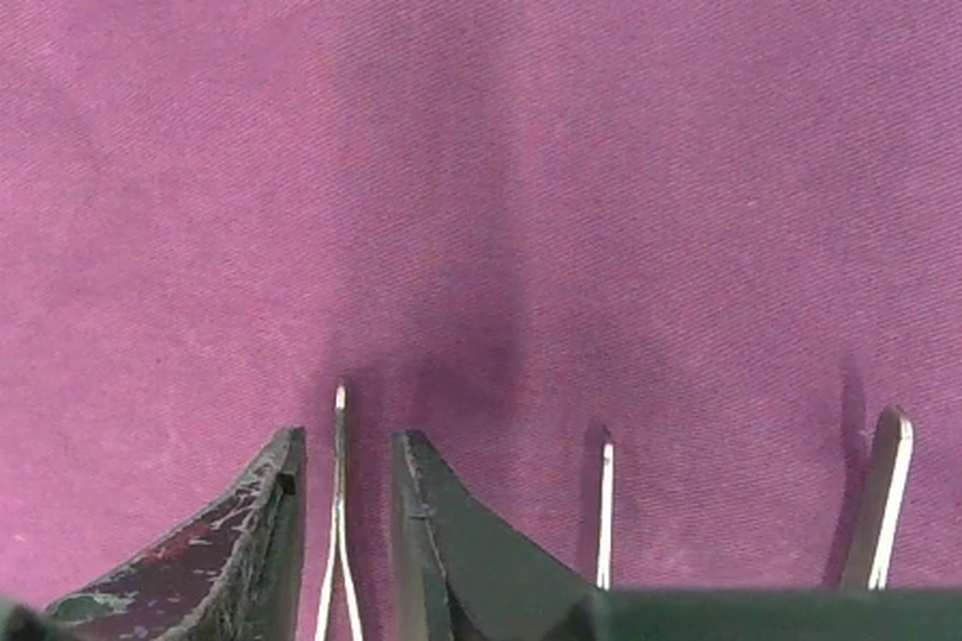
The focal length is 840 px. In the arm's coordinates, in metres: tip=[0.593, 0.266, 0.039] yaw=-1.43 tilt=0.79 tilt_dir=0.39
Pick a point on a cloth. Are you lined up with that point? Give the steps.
Cloth: pixel (110, 127)
Where the gripper would land if lowered vertically: (358, 432)
Offset right in the picture ~ -0.048 m
Offset up in the picture ~ 0.056 m
Picture right, in the arm's axes = (cos(yaw), sin(yaw)) = (cos(-1.43), sin(-1.43)) = (0.140, -0.990)
Picture up, in the arm's axes = (-sin(yaw), cos(yaw)) = (0.990, 0.140)
Move = offset right * picture right + offset up * picture up = -0.048 * (0.140, -0.990) + 0.056 * (0.990, 0.140) = (0.049, 0.055) m
Target = tip + move = (0.593, 0.266) + (0.049, 0.055) = (0.642, 0.321) m
Distance to move = sqrt(0.049**2 + 0.055**2) = 0.074 m
Lined up (within 0.02 m)? 0.074 >= 0.02, so no
